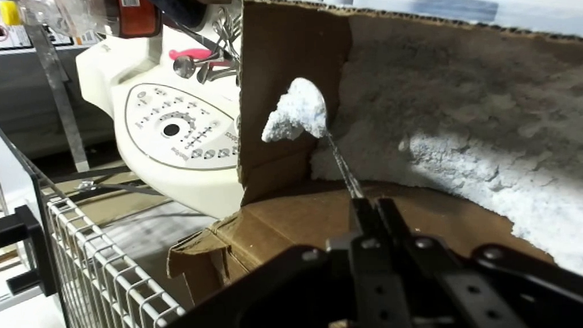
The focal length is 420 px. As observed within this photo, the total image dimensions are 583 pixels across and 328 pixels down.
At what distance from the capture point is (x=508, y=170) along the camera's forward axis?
12.88 inches

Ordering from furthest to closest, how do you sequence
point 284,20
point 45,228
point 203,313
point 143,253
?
point 143,253 → point 45,228 → point 284,20 → point 203,313

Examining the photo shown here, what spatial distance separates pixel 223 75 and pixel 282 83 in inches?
16.60

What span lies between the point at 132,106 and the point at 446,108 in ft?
1.960

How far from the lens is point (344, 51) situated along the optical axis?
349 millimetres

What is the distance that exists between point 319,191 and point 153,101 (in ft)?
1.683

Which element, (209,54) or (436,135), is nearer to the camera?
(436,135)

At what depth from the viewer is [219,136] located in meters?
0.659

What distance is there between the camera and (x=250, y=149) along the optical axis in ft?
1.029

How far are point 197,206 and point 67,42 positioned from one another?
0.685 metres

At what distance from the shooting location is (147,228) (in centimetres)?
101.7

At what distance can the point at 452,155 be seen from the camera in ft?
1.147

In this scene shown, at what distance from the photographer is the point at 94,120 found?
1.159 m

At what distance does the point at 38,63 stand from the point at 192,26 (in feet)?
1.798

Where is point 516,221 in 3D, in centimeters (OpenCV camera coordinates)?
(17.2, 4.4, 31.7)

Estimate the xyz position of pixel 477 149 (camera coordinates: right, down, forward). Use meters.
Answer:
(0.151, -0.011, 0.340)

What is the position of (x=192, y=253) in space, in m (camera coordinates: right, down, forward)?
(-0.070, 0.063, 0.297)

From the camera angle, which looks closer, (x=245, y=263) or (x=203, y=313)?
(x=203, y=313)

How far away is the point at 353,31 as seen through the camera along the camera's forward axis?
344 mm

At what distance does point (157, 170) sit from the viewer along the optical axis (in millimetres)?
660

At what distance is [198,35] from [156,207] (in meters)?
0.545

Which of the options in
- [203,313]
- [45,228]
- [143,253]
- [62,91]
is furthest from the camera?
[62,91]

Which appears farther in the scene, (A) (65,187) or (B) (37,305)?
(A) (65,187)
